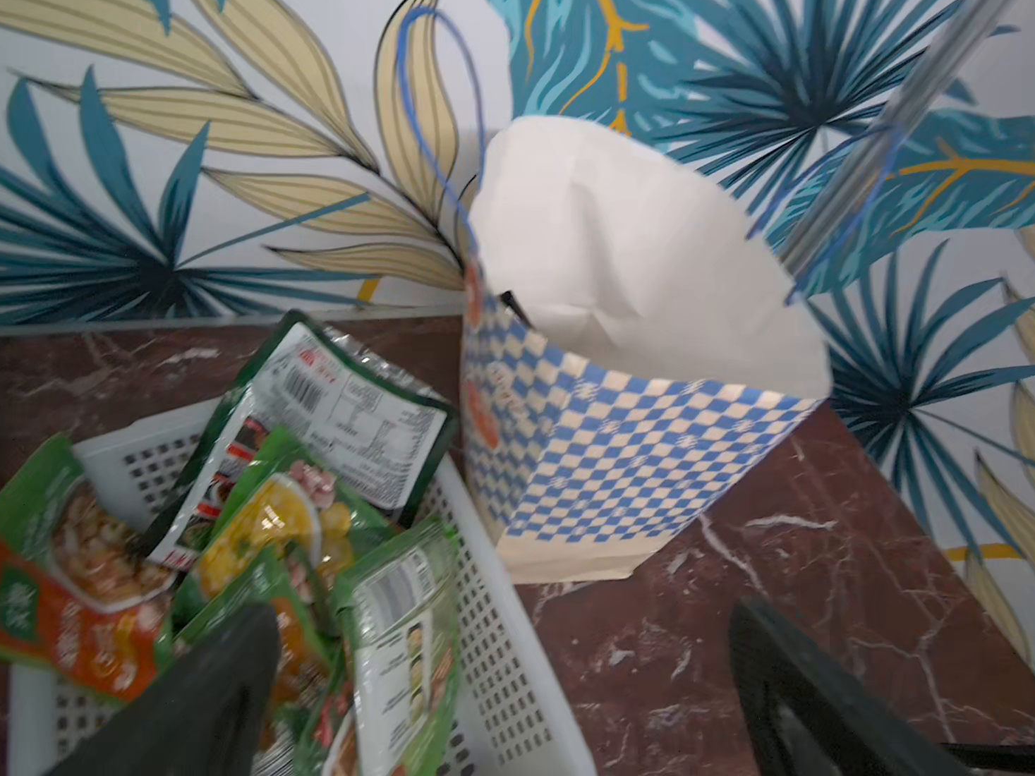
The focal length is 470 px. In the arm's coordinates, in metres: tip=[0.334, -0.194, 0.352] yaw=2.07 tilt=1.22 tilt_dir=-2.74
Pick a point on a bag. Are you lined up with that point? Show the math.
Bag: pixel (618, 456)
Where the gripper would land if lowered vertically: (394, 740)
Gap right in the picture: about 0.112 m
Gap up in the picture: about 0.129 m
Picture right, in the arm's axes = (cos(yaw), sin(yaw)) = (cos(2.07), sin(2.07)) = (-0.479, 0.878)
Picture up, in the arm's axes = (-sin(yaw), cos(yaw)) = (-0.878, -0.479)
Move = gap right * picture right + gap up * picture up = 0.112 * (-0.479, 0.878) + 0.129 * (-0.878, -0.479) = (-0.167, 0.037) m
New position = tip + move = (0.334, -0.194) + (-0.167, 0.037) = (0.167, -0.157) m
Length of the move = sqrt((-0.167)^2 + 0.037^2) = 0.171 m
Lined up (within 0.02 m)? 0.171 >= 0.02, so no
